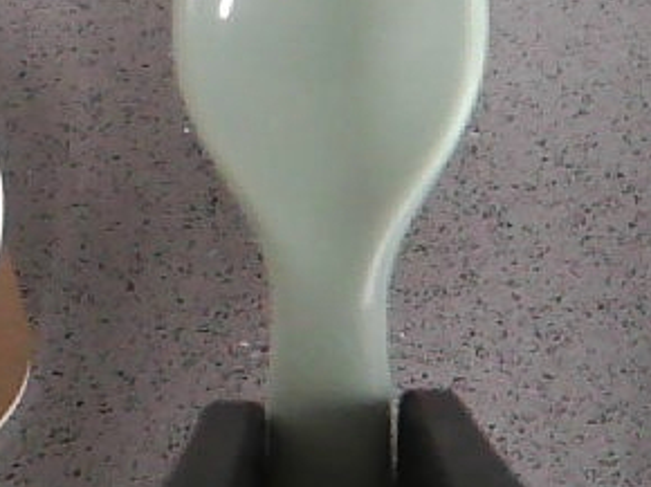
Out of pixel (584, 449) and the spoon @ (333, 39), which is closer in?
the spoon @ (333, 39)
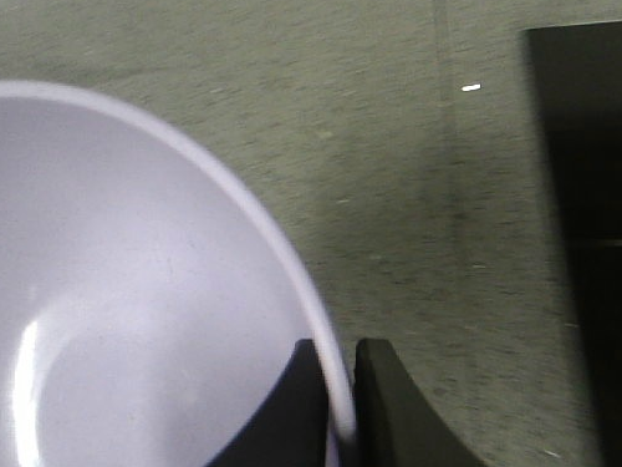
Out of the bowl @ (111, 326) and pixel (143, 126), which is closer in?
pixel (143, 126)
